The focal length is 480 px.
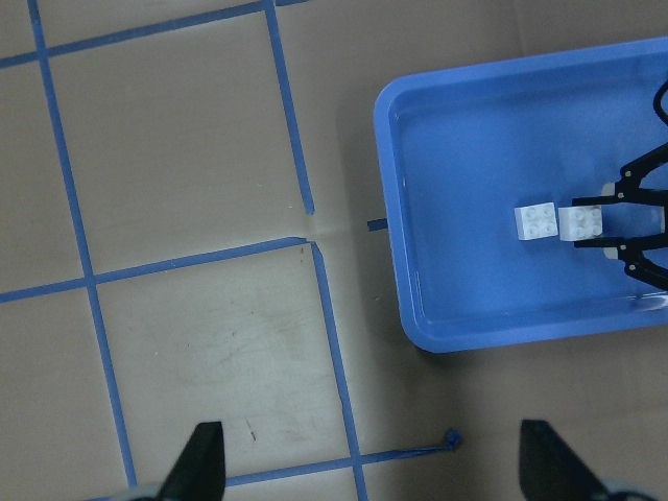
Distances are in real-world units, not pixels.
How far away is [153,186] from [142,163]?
0.026 meters

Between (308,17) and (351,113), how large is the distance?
10.5 centimetres

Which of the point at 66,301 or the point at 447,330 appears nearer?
the point at 447,330

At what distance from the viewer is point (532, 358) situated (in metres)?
0.500

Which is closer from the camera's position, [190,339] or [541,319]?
[541,319]

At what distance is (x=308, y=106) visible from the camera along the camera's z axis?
1.611 feet

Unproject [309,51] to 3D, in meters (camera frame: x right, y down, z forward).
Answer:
(-0.029, -0.200, 0.488)

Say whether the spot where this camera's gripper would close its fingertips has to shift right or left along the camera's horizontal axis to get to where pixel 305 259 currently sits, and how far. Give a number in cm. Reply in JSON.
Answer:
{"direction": "left", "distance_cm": 4.6}

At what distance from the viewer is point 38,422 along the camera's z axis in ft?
1.704

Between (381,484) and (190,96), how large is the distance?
453mm

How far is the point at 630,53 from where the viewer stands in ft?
1.462

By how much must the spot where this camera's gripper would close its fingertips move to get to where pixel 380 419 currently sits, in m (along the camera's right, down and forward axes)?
(0.032, 0.120, 0.348)

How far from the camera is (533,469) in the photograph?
13.5cm

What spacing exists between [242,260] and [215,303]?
2.12 inches

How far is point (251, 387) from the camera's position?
51.1 centimetres

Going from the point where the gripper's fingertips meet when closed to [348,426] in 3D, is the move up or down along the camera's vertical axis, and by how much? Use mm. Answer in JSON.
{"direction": "down", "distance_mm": 128}

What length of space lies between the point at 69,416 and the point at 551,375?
0.514m

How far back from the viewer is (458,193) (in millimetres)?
490

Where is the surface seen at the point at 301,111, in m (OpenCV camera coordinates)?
(-0.038, -0.141, 0.492)

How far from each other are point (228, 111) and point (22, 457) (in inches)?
17.16

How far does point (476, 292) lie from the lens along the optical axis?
49.6 cm

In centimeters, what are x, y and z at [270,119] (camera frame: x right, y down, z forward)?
(-6.9, -13.3, 49.3)

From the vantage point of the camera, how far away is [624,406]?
50.1 cm

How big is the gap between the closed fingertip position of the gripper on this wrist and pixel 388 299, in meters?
0.343
